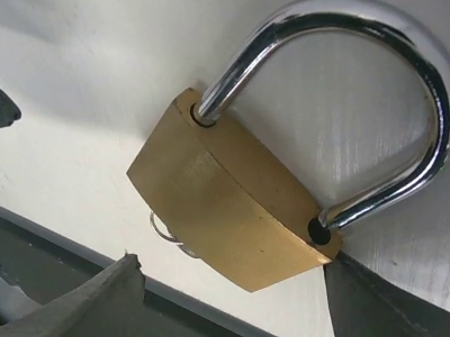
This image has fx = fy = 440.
Q: does the gripper's pointing line pass within 5 centimetres of the padlock @ [241, 212]
A: yes
